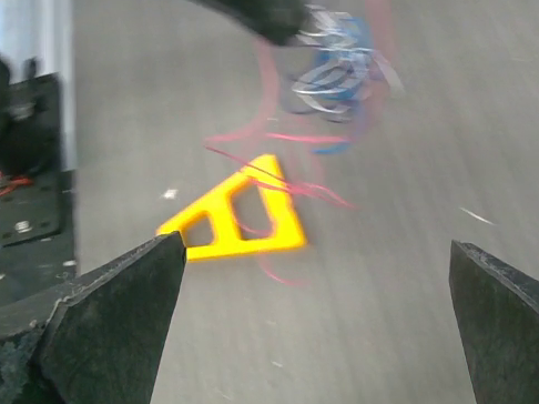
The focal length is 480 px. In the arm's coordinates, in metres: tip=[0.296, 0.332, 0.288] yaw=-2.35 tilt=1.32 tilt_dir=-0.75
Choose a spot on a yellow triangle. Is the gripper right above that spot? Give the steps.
Yellow triangle: at (211, 208)
Where the gripper would land: (356, 354)
Error right in the image ≈ -0.130 m
Error up in the image ≈ 0.130 m
Image right, in the arm's axes = (cos(yaw), sin(yaw)) = (cos(-2.35), sin(-2.35)) = (-0.703, -0.711)
Image up, in the arm's axes = (-sin(yaw), cos(yaw)) = (0.711, -0.703)
Move = error right × image right + error up × image up = -0.130 × (-0.703, -0.711) + 0.130 × (0.711, -0.703) = (0.184, 0.001) m
New position = tip + move = (0.296, 0.332) + (0.184, 0.001) = (0.480, 0.333) m
Length of the move = √(0.184² + 0.001²) = 0.184 m
Lined up (within 0.02 m)? 0.184 ≥ 0.02, so no
